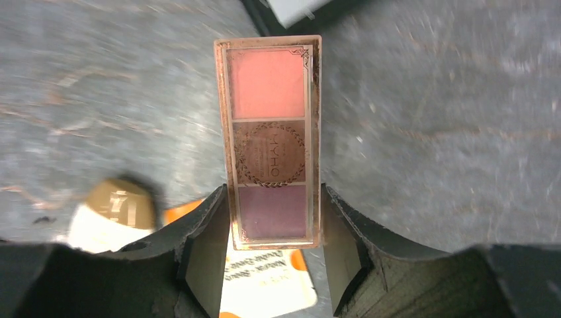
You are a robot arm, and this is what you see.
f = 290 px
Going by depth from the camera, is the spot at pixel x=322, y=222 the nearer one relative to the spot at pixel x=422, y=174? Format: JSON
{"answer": true}
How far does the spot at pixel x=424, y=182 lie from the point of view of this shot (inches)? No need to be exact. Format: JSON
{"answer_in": 8}
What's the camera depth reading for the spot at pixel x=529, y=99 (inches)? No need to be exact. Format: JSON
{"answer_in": 8}
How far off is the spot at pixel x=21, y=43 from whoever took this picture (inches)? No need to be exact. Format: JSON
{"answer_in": 9}
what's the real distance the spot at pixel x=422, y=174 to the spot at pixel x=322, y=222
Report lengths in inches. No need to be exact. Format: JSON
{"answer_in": 4}
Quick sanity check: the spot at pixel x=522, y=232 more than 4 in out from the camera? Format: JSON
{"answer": true}
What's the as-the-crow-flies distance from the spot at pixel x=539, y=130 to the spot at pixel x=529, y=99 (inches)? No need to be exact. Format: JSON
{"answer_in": 1}
